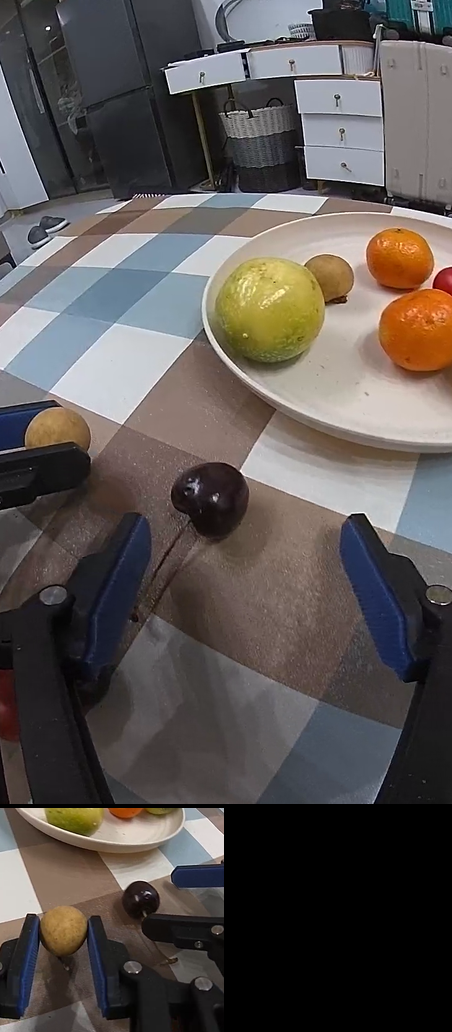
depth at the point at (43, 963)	5 inches
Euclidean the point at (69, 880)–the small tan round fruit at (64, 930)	3 inches
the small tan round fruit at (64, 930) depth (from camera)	4 inches
